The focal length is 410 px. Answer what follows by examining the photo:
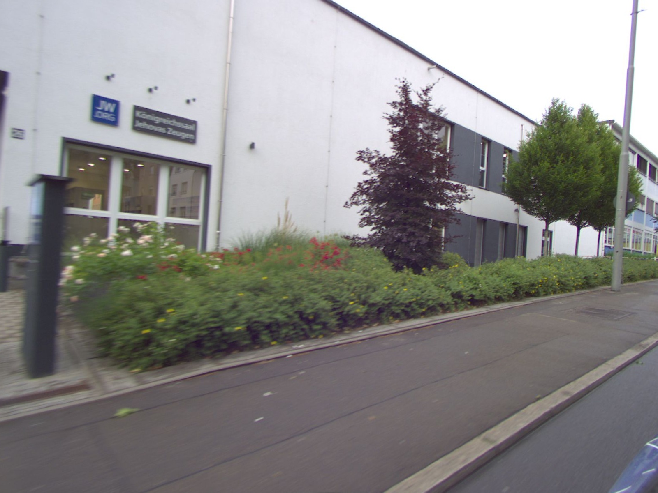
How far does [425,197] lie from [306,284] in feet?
22.0

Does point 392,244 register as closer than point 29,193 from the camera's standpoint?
No

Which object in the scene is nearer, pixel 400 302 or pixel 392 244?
pixel 400 302

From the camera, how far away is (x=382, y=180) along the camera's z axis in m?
11.7

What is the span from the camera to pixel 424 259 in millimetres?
11074

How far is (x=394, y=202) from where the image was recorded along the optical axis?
461 inches

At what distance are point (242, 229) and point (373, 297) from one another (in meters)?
6.83

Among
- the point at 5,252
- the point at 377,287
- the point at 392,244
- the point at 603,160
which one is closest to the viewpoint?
the point at 377,287

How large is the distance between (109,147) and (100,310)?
252 inches

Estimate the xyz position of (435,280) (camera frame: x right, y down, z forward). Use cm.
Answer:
(217, 67, 828)

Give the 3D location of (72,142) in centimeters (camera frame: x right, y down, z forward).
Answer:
(-602, -235, 959)

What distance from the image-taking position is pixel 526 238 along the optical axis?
993 inches

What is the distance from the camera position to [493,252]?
22232 millimetres

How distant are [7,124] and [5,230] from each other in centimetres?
213

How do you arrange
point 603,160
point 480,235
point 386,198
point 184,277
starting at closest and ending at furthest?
point 184,277 → point 386,198 → point 603,160 → point 480,235

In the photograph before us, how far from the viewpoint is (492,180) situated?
21.9m

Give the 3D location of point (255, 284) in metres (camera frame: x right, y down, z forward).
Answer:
(-1.02, 0.51, 5.64)

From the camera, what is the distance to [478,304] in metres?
8.51

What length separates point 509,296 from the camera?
31.3ft

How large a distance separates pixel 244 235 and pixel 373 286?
14.8 ft

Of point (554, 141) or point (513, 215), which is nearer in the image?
point (554, 141)

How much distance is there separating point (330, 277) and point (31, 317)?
4.41 m

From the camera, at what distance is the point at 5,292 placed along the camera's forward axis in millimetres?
7578
